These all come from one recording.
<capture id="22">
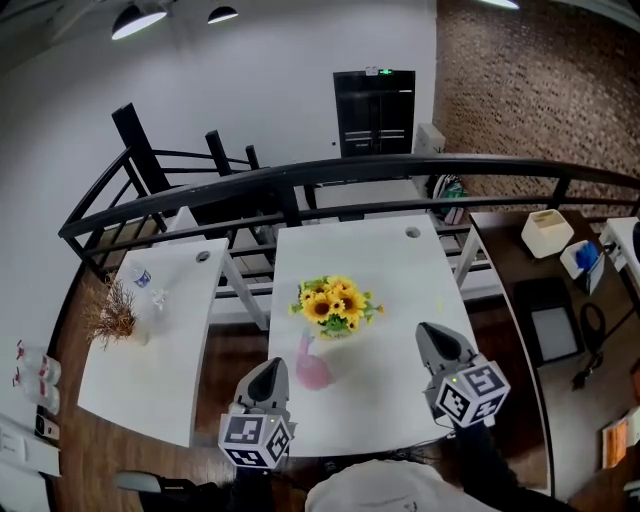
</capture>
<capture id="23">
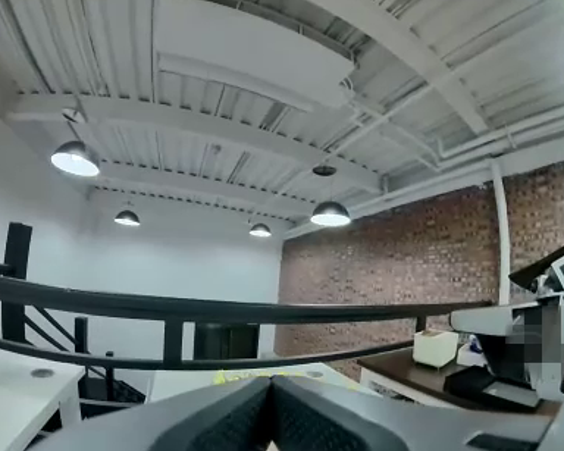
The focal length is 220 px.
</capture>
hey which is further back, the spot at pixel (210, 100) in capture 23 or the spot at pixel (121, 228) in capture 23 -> the spot at pixel (121, 228) in capture 23
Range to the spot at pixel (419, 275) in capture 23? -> about 2.84 m
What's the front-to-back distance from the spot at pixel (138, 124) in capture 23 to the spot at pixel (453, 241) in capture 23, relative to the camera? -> about 0.34 m
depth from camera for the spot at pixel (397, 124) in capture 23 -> about 2.30 m
